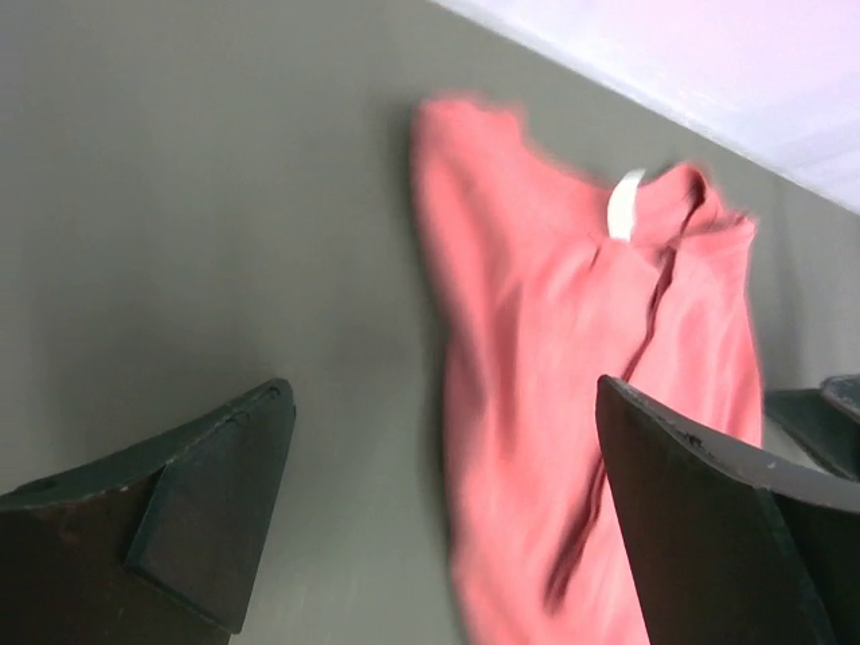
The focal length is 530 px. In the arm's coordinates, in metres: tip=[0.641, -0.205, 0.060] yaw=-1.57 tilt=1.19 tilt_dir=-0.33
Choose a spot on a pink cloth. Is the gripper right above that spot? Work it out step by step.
Pink cloth: pixel (554, 303)
Going straight down, the gripper lands at: (392, 395)
Error right in the image ≈ 0.069 m
Error up in the image ≈ 0.039 m
Image right, in the arm's axes = (cos(yaw), sin(yaw)) = (cos(-1.57), sin(-1.57)) = (0.001, -1.000)
Image up, in the arm's axes = (-sin(yaw), cos(yaw)) = (1.000, 0.001)
Move = error right × image right + error up × image up = 0.069 × (0.001, -1.000) + 0.039 × (1.000, 0.001) = (0.039, -0.069) m
Goal = tip + move = (0.641, -0.205) + (0.039, -0.069) = (0.680, -0.274) m
Distance to move = √(0.039² + (-0.069)²) = 0.079 m
Lined up (within 0.02 m)? 0.079 ≥ 0.02, so no
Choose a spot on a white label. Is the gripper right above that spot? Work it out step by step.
White label: pixel (622, 200)
Going straight down, the gripper lands at: (392, 395)
Error right in the image ≈ 0.125 m
Error up in the image ≈ 0.098 m
Image right, in the arm's axes = (cos(yaw), sin(yaw)) = (cos(-1.57), sin(-1.57)) = (0.001, -1.000)
Image up, in the arm's axes = (-sin(yaw), cos(yaw)) = (1.000, 0.001)
Move = error right × image right + error up × image up = 0.125 × (0.001, -1.000) + 0.098 × (1.000, 0.001) = (0.098, -0.125) m
Goal = tip + move = (0.641, -0.205) + (0.098, -0.125) = (0.739, -0.330) m
Distance to move = √(0.098² + (-0.125)²) = 0.159 m
Lined up (within 0.02 m)? 0.159 ≥ 0.02, so no
